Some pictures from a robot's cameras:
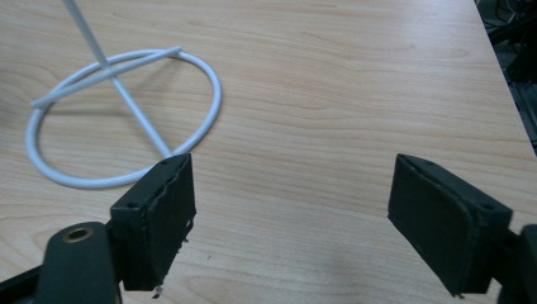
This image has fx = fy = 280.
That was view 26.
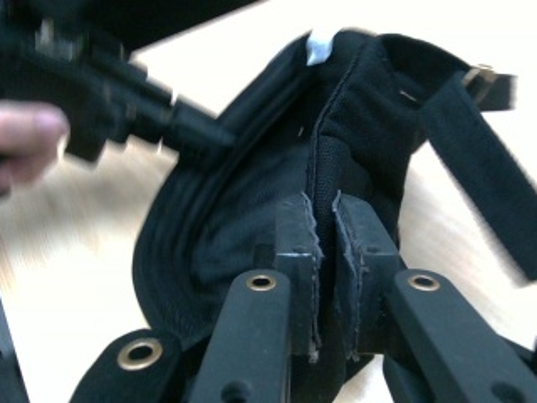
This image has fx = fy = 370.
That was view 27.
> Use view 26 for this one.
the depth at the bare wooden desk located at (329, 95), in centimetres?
20.0 centimeters
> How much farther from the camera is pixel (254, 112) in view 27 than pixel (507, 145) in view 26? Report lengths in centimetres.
6.2 centimeters
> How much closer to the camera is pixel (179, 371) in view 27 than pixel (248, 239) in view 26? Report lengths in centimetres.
8.4 centimeters
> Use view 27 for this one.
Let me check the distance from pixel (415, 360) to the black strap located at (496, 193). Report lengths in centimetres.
6.9 centimeters
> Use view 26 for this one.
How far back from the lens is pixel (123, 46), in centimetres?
25.3 centimeters
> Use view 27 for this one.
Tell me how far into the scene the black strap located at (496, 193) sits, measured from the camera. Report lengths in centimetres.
10.5 centimeters
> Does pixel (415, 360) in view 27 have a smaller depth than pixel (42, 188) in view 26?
Yes
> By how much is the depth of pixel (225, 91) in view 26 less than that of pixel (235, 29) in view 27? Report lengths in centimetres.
21.3 centimeters
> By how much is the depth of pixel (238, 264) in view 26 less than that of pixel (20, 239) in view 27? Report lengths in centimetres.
10.9 centimeters
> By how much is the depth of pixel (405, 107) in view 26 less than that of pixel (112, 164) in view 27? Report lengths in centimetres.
9.1 centimeters
